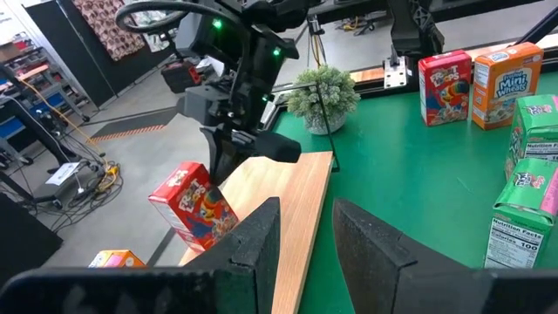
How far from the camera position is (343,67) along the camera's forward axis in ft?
10.19

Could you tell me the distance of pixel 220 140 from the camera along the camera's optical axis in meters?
0.38

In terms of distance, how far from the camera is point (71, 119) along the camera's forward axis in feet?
14.78

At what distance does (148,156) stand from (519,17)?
13.145 ft

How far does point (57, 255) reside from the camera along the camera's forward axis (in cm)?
205.5

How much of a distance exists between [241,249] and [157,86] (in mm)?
5461

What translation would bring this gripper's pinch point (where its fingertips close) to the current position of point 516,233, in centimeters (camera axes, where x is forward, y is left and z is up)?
(13.8, -19.8, -4.6)

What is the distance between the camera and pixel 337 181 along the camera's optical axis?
510 mm

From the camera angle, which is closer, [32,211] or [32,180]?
[32,211]

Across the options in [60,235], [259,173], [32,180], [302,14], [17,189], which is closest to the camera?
[302,14]

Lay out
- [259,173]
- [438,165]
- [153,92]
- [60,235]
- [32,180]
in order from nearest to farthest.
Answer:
1. [438,165]
2. [259,173]
3. [60,235]
4. [32,180]
5. [153,92]

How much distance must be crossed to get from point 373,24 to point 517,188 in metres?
4.12

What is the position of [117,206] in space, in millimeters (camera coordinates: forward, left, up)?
(2332, 1366, -387)

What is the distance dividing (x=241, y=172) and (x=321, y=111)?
0.20m

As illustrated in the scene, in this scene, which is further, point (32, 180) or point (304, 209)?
point (32, 180)

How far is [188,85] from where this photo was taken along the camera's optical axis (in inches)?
160.90

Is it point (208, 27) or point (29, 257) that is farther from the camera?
point (29, 257)

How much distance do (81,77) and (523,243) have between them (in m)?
5.65

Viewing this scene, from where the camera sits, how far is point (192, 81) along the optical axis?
4029mm

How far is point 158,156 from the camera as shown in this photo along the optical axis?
2811 millimetres

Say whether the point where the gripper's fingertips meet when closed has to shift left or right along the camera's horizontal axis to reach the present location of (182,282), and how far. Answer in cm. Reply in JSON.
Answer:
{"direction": "left", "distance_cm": 2.2}

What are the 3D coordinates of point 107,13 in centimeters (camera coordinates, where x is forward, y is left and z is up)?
(489.5, 304.9, 256.2)

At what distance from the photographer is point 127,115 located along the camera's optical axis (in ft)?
13.57

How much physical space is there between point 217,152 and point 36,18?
5318mm

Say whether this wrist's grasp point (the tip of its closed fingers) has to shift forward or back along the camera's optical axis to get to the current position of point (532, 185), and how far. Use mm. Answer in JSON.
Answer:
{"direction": "forward", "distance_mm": 135}

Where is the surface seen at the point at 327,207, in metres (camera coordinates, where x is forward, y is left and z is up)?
(0.470, -0.076, -0.079)

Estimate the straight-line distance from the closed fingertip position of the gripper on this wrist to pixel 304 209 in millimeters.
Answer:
318
